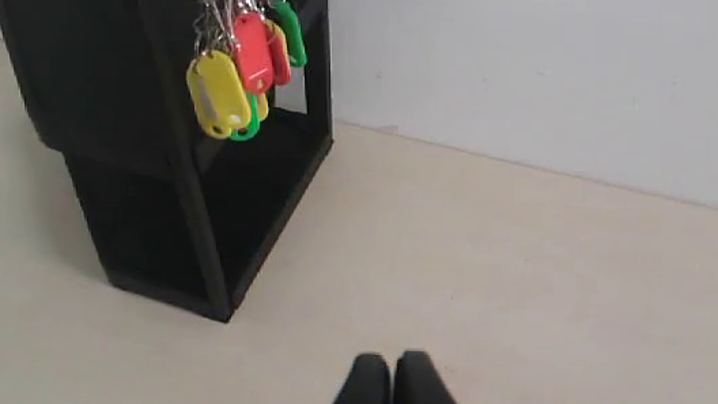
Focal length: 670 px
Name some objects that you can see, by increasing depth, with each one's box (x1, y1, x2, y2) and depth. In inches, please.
red key tag: [234, 15, 275, 94], 15.1 in
yellow key tag: [186, 52, 252, 139], 15.2 in
red key tag: [265, 20, 292, 86], 16.0 in
green key tag: [228, 92, 261, 141], 16.4 in
green key tag: [272, 1, 307, 68], 16.8 in

